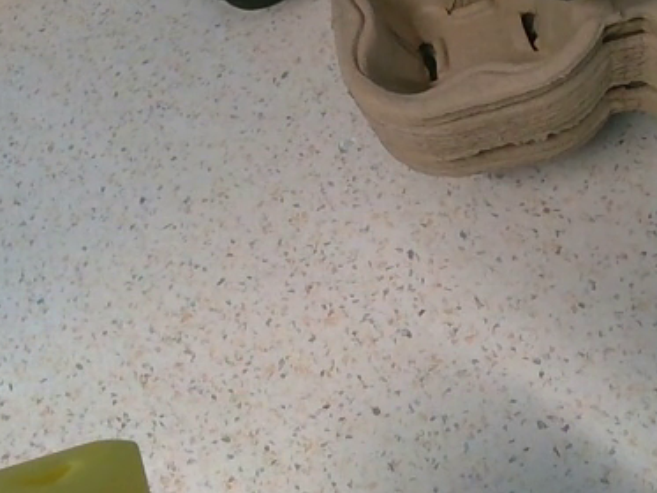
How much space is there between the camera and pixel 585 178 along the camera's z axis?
0.316 meters

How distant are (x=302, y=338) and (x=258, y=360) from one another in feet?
0.075

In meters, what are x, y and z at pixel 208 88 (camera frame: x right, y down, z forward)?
(-0.069, -0.092, 0.405)

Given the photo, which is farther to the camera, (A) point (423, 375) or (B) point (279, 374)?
(B) point (279, 374)

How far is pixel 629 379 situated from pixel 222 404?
18.1 cm

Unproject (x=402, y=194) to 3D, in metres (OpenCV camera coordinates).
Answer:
(0.037, -0.026, 0.341)

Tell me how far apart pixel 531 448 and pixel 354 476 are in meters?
0.075

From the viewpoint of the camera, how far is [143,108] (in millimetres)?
414

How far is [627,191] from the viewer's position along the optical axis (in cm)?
30.7

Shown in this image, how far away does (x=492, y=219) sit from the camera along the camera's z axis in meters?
0.322

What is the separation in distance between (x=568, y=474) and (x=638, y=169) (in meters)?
0.142

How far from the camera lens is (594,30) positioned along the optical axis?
22.9 centimetres

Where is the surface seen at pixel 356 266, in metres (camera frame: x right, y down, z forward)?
(0.014, 0.010, 0.334)

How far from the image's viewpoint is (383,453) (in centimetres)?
29.6

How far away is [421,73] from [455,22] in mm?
30

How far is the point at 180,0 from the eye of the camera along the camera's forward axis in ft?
1.445

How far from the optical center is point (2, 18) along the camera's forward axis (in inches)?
19.01

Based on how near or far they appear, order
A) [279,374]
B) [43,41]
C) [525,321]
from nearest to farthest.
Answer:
1. [525,321]
2. [279,374]
3. [43,41]

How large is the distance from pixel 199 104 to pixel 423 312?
184 mm

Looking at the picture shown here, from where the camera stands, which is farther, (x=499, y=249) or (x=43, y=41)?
(x=43, y=41)

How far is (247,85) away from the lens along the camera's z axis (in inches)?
15.66

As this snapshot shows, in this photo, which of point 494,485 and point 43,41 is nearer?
point 494,485

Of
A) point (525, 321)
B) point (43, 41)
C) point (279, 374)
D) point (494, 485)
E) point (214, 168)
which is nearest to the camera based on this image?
point (494, 485)
